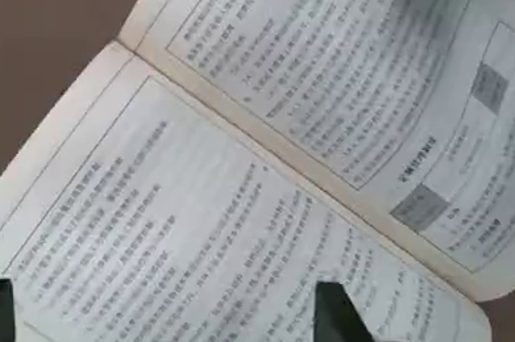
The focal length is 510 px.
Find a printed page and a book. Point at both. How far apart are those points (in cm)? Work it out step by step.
Printed page: pixel (436, 92), depth ~ 25.1 cm
Book: pixel (319, 101), depth ~ 24.1 cm
Difference in the image plane ~ 6.1 cm
Depth difference = 25.1 - 24.1 = 1.0 cm
Total distance = sqrt(difference in the image plane**2 + depth difference**2) = sqrt(6.1**2 + 1.0**2) = 6.2 cm
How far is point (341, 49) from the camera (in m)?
0.240
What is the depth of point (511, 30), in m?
0.274
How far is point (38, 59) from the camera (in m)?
0.252
